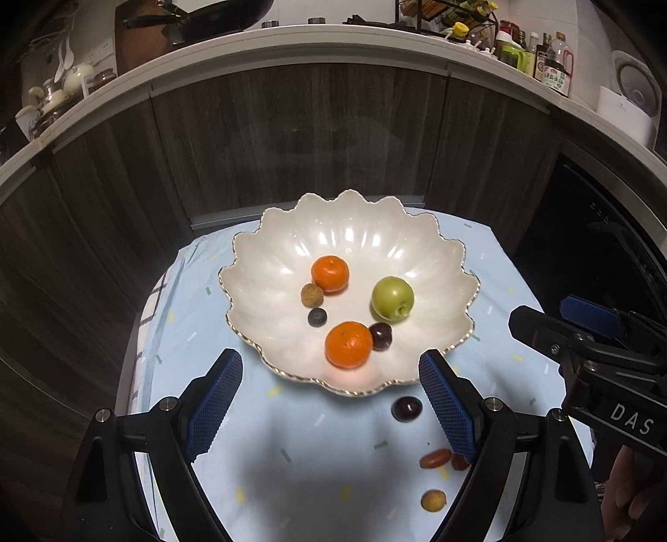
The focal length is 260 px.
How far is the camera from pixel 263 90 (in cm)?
35.5

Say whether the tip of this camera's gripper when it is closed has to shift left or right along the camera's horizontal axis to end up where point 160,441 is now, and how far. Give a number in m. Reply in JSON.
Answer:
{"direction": "left", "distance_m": 0.048}

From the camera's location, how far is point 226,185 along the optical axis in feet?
1.62

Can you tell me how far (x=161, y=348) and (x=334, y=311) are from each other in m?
0.22

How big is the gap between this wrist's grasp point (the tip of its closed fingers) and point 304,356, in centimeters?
13.5

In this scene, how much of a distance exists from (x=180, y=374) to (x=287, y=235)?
0.736 feet

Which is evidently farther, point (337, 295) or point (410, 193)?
point (410, 193)

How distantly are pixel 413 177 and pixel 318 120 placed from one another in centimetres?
25.5

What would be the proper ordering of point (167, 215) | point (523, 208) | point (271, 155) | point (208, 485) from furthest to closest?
1. point (523, 208)
2. point (167, 215)
3. point (271, 155)
4. point (208, 485)

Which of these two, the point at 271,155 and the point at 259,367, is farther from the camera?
the point at 271,155

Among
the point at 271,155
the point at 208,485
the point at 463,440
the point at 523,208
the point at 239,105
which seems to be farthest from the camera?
the point at 523,208

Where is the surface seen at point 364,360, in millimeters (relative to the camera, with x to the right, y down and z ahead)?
(33, 74, 239)

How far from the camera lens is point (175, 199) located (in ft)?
1.60

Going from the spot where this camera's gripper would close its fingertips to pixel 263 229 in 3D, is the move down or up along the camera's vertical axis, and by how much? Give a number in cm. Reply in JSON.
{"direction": "up", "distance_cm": 10.6}

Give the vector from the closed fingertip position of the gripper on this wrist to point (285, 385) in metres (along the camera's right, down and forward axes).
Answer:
(-0.046, 0.068, 0.114)

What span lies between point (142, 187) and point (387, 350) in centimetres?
59.7

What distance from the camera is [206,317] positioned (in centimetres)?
29.4

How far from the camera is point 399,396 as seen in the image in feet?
0.78

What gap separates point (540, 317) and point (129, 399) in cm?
100.7

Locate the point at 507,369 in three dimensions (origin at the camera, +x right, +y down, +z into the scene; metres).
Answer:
(0.213, 0.103, 0.242)

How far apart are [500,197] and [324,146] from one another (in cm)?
52.3

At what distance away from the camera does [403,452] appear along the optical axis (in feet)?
0.65

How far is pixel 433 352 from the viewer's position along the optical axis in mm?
104

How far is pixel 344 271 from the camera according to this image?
0.994 feet

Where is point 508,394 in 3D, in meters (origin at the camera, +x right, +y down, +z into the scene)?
(0.204, 0.127, 0.221)

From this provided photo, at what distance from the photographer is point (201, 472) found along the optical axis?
6.84 inches

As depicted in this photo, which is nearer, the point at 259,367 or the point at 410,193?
the point at 259,367
